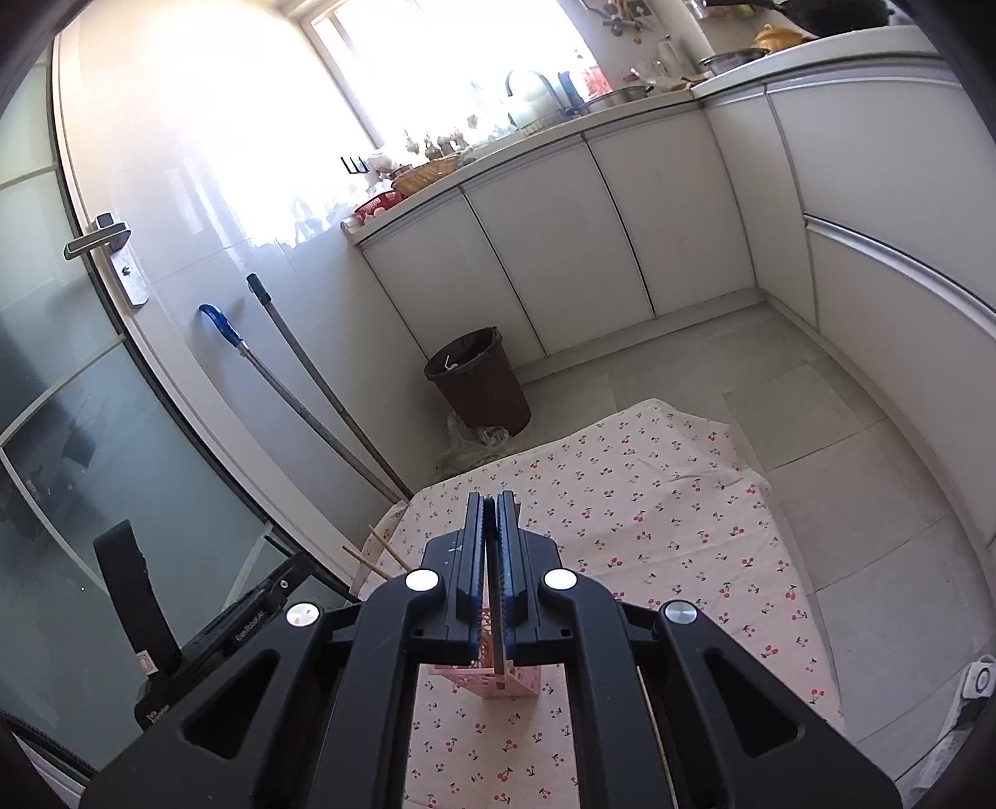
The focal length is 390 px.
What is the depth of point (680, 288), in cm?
111.0
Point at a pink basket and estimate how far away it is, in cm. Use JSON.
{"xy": [479, 678], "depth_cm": 28.6}
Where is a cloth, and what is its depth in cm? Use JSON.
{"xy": [648, 501], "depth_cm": 45.4}
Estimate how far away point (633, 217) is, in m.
1.00
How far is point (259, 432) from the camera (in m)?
0.65
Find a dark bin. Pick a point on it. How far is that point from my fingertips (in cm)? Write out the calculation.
Where the fingertips would meet: at (494, 517), depth: about 12.9 cm
Dark bin: at (479, 386), depth: about 109.1 cm
Forward = object depth - fingertip depth = 109.1 - 12.9 = 96.2 cm
Right of the fingertips: about -3.7 cm
Down from the fingertips: about -10.8 cm
Total distance = sqrt(forward^2 + right^2 + down^2) = sqrt(96.2^2 + (-3.7)^2 + (-10.8)^2) = 96.9 cm
